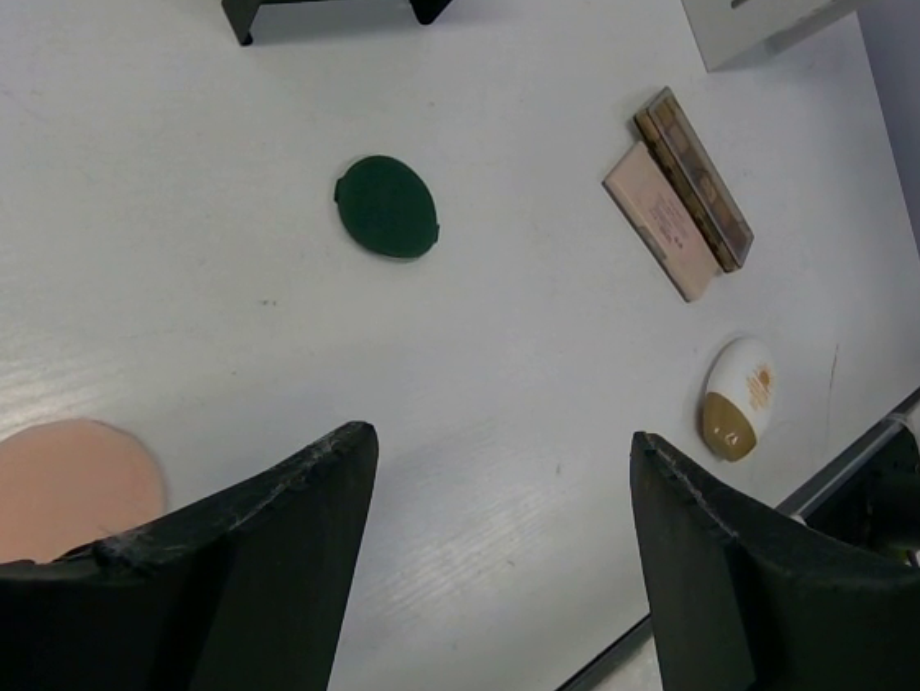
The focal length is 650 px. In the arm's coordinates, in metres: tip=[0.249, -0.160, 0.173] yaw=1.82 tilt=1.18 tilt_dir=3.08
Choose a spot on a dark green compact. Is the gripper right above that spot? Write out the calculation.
Dark green compact: pixel (384, 201)
Where the gripper would land: (289, 467)
Offset right in the image: about 0.033 m
Offset up in the image: about 0.130 m
Image right, in the arm's axes = (cos(yaw), sin(yaw)) = (cos(1.82), sin(1.82)) = (-0.247, 0.969)
Image up, in the arm's axes = (-sin(yaw), cos(yaw)) = (-0.969, -0.247)
Move = offset right * image right + offset up * image up = 0.033 * (-0.247, 0.969) + 0.130 * (-0.969, -0.247) = (-0.134, 0.000) m
New position = tip + move = (0.249, -0.160) + (-0.134, 0.000) = (0.115, -0.160) m
Length of the move = sqrt((-0.134)^2 + 0.000^2) = 0.134 m
Lined up (within 0.02 m)? 0.134 >= 0.02, so no
